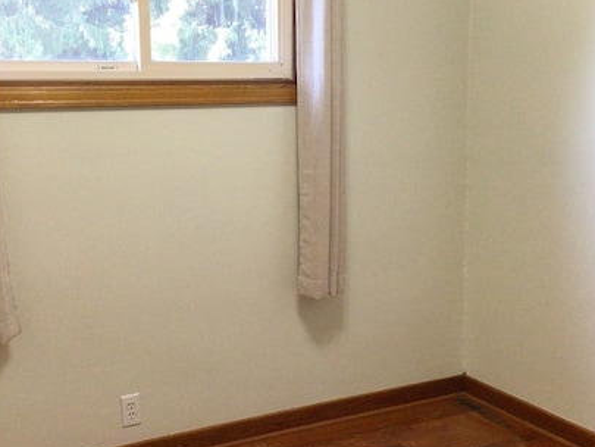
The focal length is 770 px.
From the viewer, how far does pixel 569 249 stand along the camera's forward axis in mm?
2763

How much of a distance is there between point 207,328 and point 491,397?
1.24 m

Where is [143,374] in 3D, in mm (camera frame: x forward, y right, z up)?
(2642, -530, -517)

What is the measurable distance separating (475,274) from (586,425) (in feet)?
2.41

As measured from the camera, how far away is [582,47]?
8.62ft

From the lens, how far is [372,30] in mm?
2890

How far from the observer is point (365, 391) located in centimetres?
310

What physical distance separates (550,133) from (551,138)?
0.07 feet

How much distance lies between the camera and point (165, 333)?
8.73 ft

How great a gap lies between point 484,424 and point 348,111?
51.5 inches

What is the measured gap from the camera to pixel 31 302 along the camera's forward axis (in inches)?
95.3

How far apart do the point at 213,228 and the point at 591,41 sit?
141 centimetres

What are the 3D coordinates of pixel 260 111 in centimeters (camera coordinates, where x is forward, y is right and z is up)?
(272, -13, 40)

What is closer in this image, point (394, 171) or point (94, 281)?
point (94, 281)

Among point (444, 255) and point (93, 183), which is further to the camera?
point (444, 255)

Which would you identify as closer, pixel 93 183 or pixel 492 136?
pixel 93 183

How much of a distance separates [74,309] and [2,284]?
0.99 ft

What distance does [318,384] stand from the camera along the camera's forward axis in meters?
2.99

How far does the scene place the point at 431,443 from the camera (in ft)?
9.35

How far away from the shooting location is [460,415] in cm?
310

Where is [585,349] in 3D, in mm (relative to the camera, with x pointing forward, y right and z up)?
(2742, 1003, -438)
